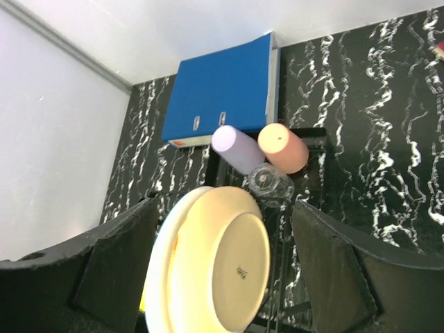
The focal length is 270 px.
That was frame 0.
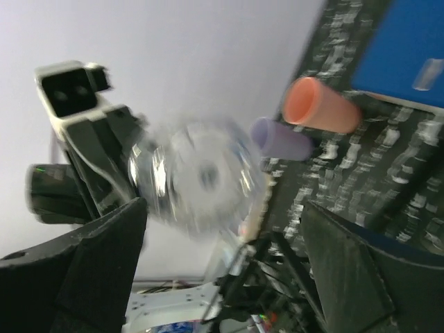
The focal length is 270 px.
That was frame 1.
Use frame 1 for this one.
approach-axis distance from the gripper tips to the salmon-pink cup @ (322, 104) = 0.302 metres
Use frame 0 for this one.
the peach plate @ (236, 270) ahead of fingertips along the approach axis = 0.029 metres
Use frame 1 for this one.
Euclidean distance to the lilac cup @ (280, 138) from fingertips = 0.444 metres
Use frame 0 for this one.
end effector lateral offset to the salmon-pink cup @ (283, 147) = Right by 0.112 metres
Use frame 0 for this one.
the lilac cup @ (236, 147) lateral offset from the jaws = Right by 0.027 metres
